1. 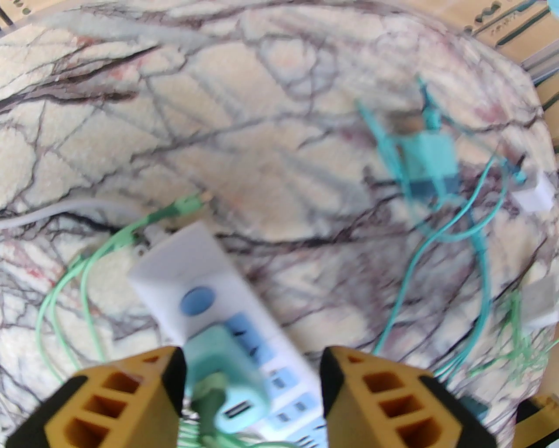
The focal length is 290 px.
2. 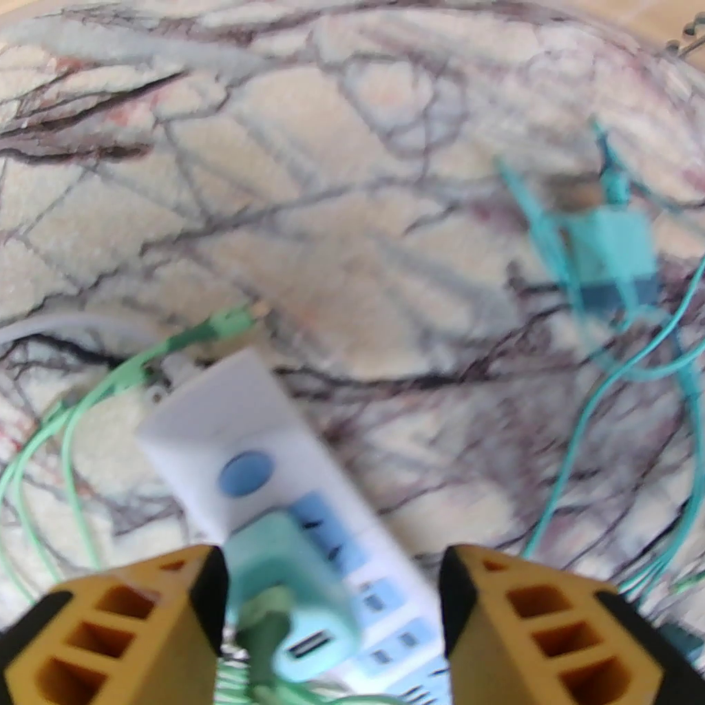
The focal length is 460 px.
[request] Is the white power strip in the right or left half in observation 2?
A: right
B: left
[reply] B
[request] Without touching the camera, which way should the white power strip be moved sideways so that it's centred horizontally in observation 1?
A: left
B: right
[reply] B
